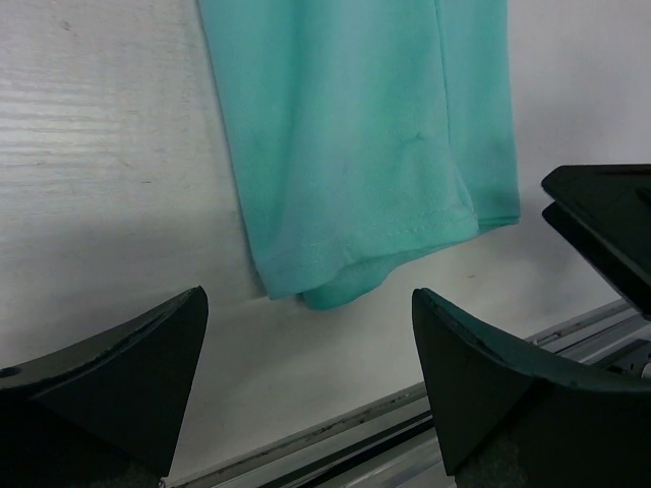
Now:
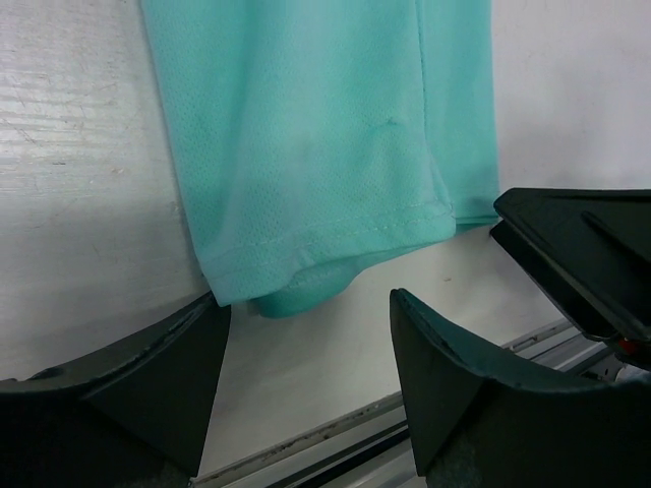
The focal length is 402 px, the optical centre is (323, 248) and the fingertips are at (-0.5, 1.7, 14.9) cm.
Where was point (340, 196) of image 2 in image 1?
[375, 203]
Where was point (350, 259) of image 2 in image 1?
[385, 258]
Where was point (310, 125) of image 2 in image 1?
[349, 143]
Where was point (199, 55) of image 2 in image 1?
[256, 88]
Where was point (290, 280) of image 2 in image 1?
[335, 276]
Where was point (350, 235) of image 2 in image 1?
[384, 236]
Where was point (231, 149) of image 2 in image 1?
[283, 166]
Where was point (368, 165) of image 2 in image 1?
[399, 175]
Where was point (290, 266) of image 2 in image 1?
[335, 264]
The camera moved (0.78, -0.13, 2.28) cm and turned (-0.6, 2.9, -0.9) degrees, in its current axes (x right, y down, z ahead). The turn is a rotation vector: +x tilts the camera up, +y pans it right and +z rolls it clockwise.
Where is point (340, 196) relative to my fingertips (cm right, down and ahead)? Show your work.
Same point in image 1: (375, 203)
Lens distortion: small
With the camera's turn undone = (375, 203) rotated by (0.6, -2.9, 0.9) degrees = (355, 200)
Disparity in x = 355 - 340 = 15 px
Pixels from centre = 355 - 323 = 32 px
Depth = (focal length * move right - pixels from centre * move ahead) / disparity = (402 * 0.78 - 32 * 2.28) / 15 = (313.56 - 72.96) / 15 = 240.6 / 15 = 16.0 cm
Right of the camera = (x - centre x) * depth / focal length = (340 - 323) * 16.0 / 402 = 0.7 cm
Down from the camera = (y - centre y) * depth / focal length = (196 - 248) * 16.0 / 402 = -2.1 cm
Offset = (right, down, depth) - fingertips = (0.7, -2.1, 16.0) - (-0.5, 1.7, 14.9) = (1.2, -3.8, 1.1) cm
If I closed now, would that point be between the fingertips? no
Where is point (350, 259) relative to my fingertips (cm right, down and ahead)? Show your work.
Same point in image 1: (385, 258)
Lens distortion: small
With the camera's turn undone = (385, 258) rotated by (0.6, -2.9, 0.9) degrees = (364, 255)
Disparity in x = 364 - 350 = 14 px
Pixels from centre = 364 - 323 = 41 px
Depth = (focal length * move right - pixels from centre * move ahead) / disparity = (402 * 0.78 - 41 * 2.28) / 14 = (313.56 - 93.48) / 14 = 220.08 / 14 = 15.7 cm
Right of the camera = (x - centre x) * depth / focal length = (350 - 323) * 15.7 / 402 = 1.1 cm
Down from the camera = (y - centre y) * depth / focal length = (259 - 248) * 15.7 / 402 = 0.4 cm
Offset = (right, down, depth) - fingertips = (1.1, 0.4, 15.7) - (-0.5, 1.7, 14.9) = (1.6, -1.3, 0.8) cm
If I closed now, would that point be between the fingertips? maybe
